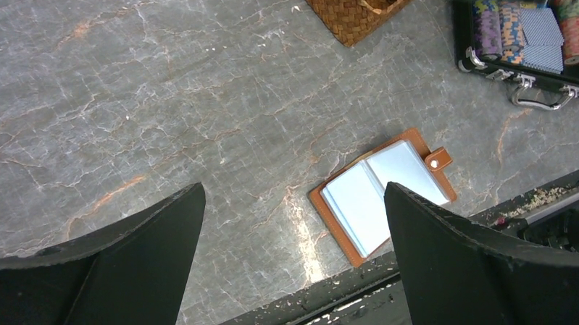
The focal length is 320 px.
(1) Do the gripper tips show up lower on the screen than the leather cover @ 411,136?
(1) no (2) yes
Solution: (2)
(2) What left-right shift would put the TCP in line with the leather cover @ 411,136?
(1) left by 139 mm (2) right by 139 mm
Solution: (2)
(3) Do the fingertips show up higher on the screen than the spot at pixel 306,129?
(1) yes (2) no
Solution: (2)
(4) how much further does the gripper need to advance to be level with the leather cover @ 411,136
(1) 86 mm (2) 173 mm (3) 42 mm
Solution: (2)
